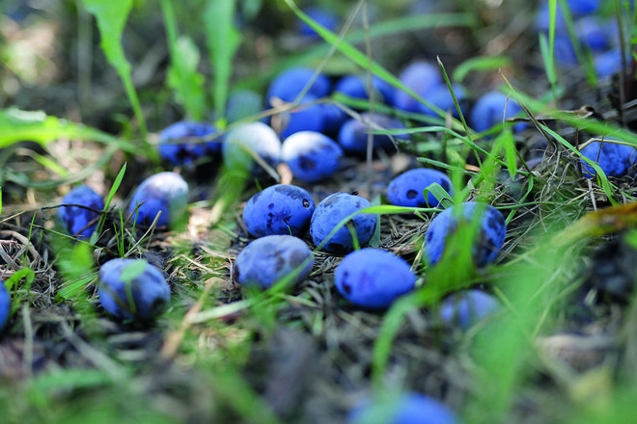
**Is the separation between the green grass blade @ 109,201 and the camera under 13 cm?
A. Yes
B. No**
B. No

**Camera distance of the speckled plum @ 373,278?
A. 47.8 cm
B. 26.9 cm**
B. 26.9 cm

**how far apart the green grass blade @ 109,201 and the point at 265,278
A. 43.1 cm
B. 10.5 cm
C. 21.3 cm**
B. 10.5 cm

